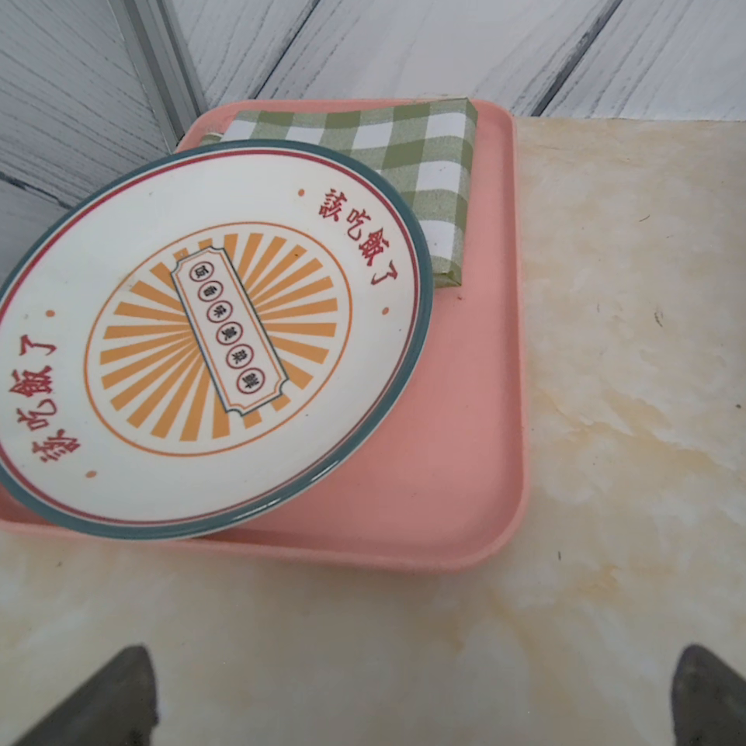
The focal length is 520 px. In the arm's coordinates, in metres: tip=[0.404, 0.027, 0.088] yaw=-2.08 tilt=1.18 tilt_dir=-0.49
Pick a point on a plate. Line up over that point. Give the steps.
Plate: at (200, 345)
Going straight down, the gripper lands at: (406, 730)
Offset right in the picture ~ -0.091 m
Offset up in the picture ~ 0.136 m
Picture right, in the arm's axes = (cos(yaw), sin(yaw)) = (cos(-2.08), sin(-2.08)) = (-0.487, -0.873)
Picture up, in the arm's axes = (-sin(yaw), cos(yaw)) = (0.873, -0.487)
Move = offset right * picture right + offset up * picture up = -0.091 * (-0.487, -0.873) + 0.136 * (0.873, -0.487) = (0.163, 0.013) m
Target = tip + move = (0.404, 0.027) + (0.163, 0.013) = (0.567, 0.040) m
Distance to move = sqrt(0.163**2 + 0.013**2) = 0.164 m
Lined up already (within 0.02 m)? 0.164 >= 0.02, so no
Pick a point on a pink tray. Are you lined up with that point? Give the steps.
Pink tray: at (422, 504)
Going straight down, the gripper lands at: (406, 730)
Offset right in the picture ~ 0.008 m
Offset up in the picture ~ 0.066 m
Picture right, in the arm's axes = (cos(yaw), sin(yaw)) = (cos(-2.08), sin(-2.08)) = (-0.487, -0.873)
Picture up, in the arm's axes = (-sin(yaw), cos(yaw)) = (0.873, -0.487)
Move = offset right * picture right + offset up * picture up = 0.008 * (-0.487, -0.873) + 0.066 * (0.873, -0.487) = (0.054, -0.039) m
Target = tip + move = (0.404, 0.027) + (0.054, -0.039) = (0.458, -0.012) m
Distance to move = sqrt(0.054**2 + (-0.039)**2) = 0.067 m
Lined up (within 0.02 m)? 0.067 >= 0.02, so no
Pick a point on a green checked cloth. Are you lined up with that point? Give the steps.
Green checked cloth: at (412, 141)
Going straight down, the gripper lands at: (406, 730)
Offset right in the picture ~ 0.009 m
Offset up in the picture ~ 0.279 m
Picture right, in the arm's axes = (cos(yaw), sin(yaw)) = (cos(-2.08), sin(-2.08)) = (-0.487, -0.873)
Picture up, in the arm's axes = (-sin(yaw), cos(yaw)) = (0.873, -0.487)
Move = offset right * picture right + offset up * picture up = 0.009 * (-0.487, -0.873) + 0.279 * (0.873, -0.487) = (0.239, -0.144) m
Target = tip + move = (0.404, 0.027) + (0.239, -0.144) = (0.643, -0.117) m
Distance to move = sqrt(0.239**2 + (-0.144)**2) = 0.279 m
Lined up (within 0.02 m)? 0.279 >= 0.02, so no
